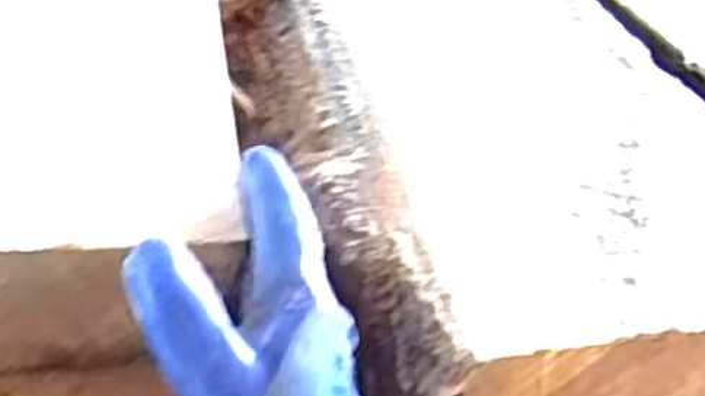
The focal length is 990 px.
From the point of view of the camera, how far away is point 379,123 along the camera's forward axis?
1.734 ft

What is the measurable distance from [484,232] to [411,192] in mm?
41

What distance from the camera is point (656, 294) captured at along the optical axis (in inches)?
17.04

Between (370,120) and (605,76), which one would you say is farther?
(605,76)

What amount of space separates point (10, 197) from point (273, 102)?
0.676 ft

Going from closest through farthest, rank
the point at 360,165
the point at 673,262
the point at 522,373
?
the point at 522,373 < the point at 673,262 < the point at 360,165

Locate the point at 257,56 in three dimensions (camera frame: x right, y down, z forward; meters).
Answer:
(-0.066, -0.098, 0.679)

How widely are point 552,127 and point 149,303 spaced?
26.5cm

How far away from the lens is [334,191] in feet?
1.565

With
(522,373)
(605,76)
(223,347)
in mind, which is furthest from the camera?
(605,76)

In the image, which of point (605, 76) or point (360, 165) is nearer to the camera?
point (360, 165)

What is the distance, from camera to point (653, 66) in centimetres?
60.5

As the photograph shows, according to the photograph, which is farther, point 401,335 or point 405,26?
point 405,26

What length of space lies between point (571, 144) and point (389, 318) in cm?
17.1

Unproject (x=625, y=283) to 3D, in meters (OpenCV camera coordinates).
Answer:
(0.120, 0.037, 0.439)

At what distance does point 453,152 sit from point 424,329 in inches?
5.23

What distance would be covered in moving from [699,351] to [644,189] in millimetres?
97

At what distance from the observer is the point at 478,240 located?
1.488 ft

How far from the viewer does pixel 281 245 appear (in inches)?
16.37

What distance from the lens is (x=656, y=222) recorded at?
47.7 cm

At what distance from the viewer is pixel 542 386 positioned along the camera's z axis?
414mm

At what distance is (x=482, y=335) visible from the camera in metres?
0.402

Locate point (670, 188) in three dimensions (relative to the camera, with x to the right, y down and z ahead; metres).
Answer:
(0.160, -0.005, 0.499)
